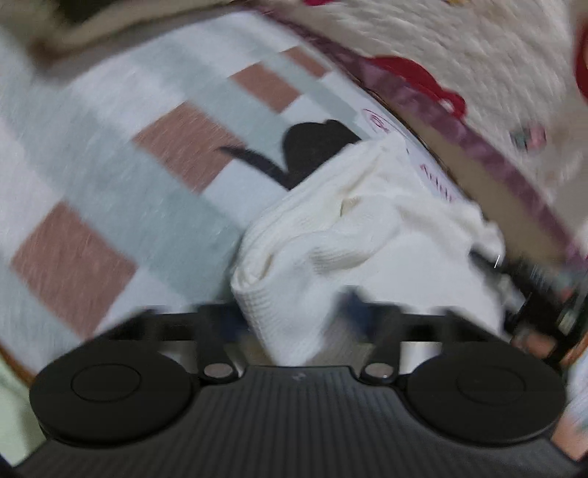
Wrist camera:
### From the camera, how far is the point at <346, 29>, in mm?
The point at <346, 29> sits about 371 mm away.

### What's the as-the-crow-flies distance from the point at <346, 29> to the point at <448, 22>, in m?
My estimate is 0.179 m.

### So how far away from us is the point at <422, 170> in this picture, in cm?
40.3 cm from the camera.

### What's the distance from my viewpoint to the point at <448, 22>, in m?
The point at <448, 22> sits about 0.297 m away.

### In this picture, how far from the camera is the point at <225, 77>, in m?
Around 0.249 m.

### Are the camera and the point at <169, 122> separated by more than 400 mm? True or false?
False.

